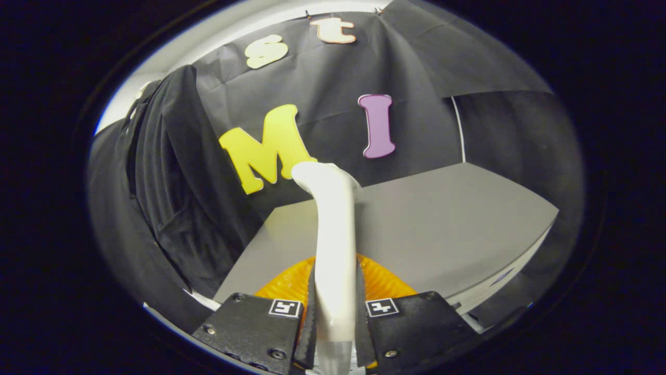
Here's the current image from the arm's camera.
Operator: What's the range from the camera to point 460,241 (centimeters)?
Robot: 14.7
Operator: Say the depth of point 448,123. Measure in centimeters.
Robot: 55.0
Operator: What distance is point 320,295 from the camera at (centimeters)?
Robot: 8.6
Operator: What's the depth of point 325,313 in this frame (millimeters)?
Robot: 74
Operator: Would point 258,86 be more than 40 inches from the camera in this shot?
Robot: No.
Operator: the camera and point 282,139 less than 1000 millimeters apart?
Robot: Yes.
